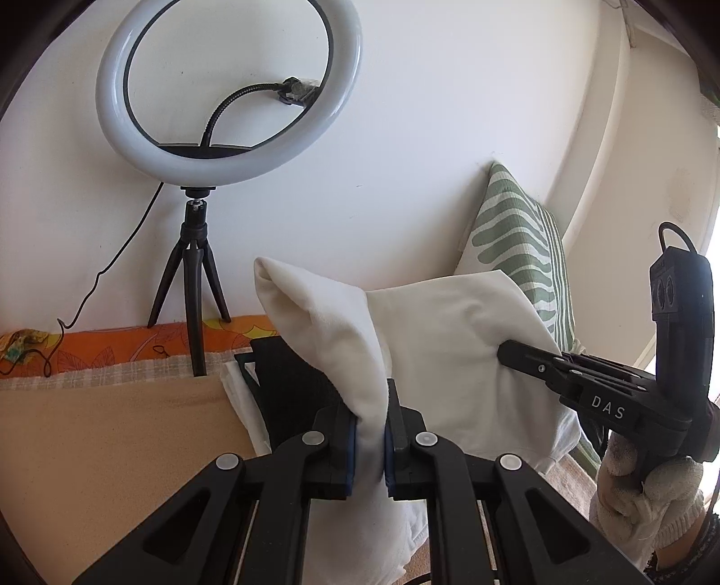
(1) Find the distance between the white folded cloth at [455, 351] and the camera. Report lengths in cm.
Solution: 18.2 centimeters
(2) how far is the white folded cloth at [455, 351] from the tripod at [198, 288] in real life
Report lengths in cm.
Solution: 26.8 centimeters
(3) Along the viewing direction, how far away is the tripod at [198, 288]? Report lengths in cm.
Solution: 26.9 centimeters
